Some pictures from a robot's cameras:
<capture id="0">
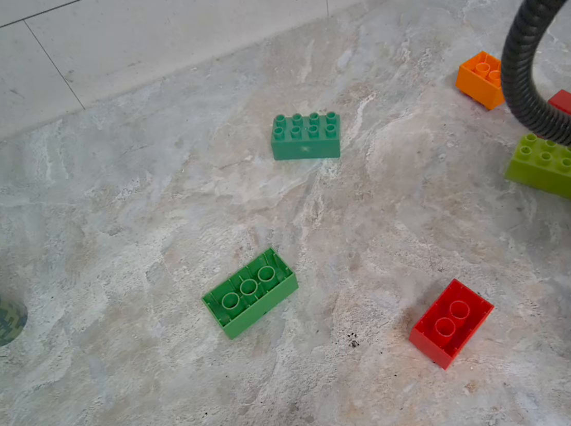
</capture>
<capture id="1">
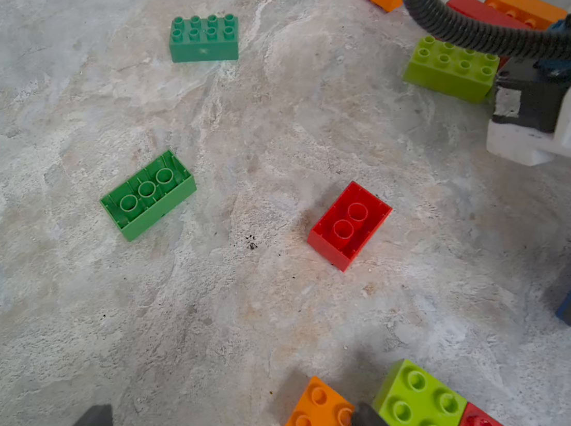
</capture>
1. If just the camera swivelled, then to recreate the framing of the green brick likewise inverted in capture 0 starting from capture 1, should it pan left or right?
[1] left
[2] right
1
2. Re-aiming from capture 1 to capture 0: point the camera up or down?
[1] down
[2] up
2
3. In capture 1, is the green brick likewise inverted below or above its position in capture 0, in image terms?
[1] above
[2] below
1
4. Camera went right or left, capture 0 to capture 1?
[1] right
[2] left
1
